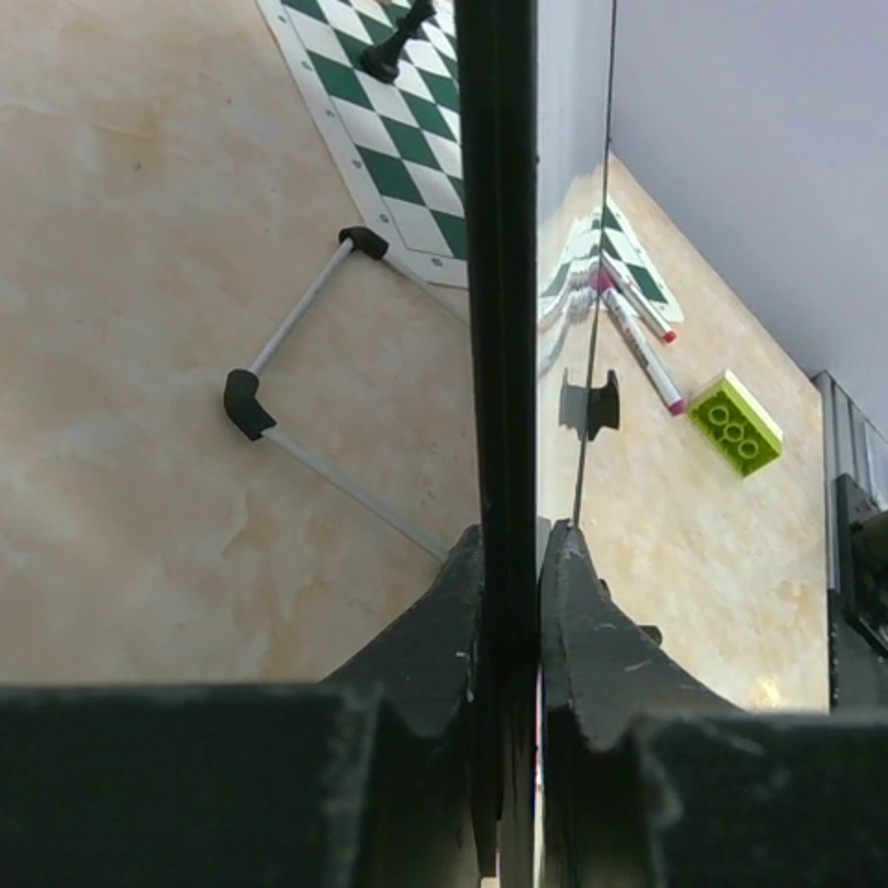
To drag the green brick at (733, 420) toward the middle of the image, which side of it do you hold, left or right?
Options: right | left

left

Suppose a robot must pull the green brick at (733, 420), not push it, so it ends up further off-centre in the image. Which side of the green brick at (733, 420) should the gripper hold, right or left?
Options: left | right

right

